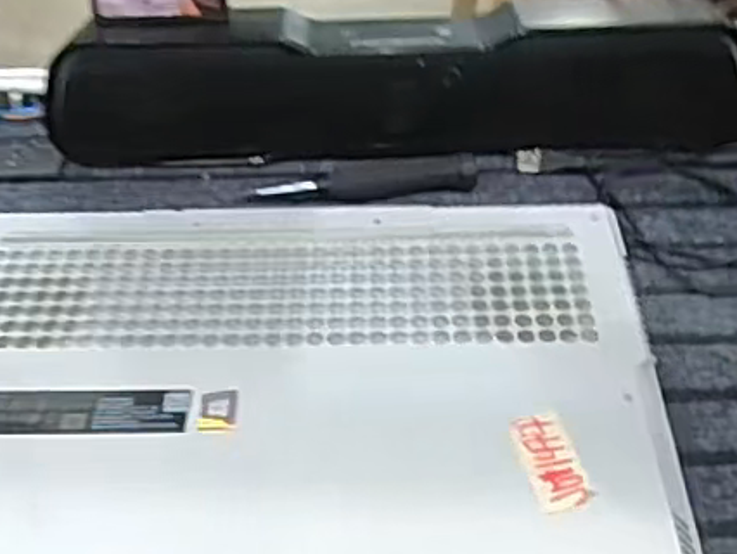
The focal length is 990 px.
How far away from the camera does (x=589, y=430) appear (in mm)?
443

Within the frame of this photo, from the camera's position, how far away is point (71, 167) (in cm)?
62.5

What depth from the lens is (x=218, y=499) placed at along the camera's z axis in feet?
1.397

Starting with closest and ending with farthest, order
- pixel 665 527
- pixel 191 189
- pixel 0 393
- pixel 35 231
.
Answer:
pixel 665 527 → pixel 0 393 → pixel 35 231 → pixel 191 189

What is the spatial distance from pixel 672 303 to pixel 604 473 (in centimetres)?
13.9

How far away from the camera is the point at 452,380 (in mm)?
465

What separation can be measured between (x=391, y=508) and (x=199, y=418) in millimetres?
96

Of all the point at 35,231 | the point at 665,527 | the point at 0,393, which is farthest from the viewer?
the point at 35,231

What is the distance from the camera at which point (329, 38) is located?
1.890ft

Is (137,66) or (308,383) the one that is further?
(137,66)

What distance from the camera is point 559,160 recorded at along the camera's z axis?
61.0 centimetres

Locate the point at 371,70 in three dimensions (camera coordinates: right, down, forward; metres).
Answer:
(0.001, -0.121, 0.570)

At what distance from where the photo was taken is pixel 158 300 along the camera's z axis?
50.1cm

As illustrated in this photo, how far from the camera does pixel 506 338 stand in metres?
0.482

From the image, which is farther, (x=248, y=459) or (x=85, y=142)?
(x=85, y=142)

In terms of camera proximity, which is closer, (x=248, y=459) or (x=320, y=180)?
(x=248, y=459)

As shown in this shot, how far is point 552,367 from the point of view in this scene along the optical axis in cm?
46.8

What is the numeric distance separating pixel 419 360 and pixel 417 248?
0.076 metres

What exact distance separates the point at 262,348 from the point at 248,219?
0.100 meters

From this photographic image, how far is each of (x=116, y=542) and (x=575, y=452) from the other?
0.194 meters

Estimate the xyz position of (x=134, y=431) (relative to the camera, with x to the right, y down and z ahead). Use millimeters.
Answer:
(-104, 68, 447)

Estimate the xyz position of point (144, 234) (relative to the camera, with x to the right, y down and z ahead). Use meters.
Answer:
(-0.122, -0.023, 0.538)

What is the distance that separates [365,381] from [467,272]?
0.285 ft
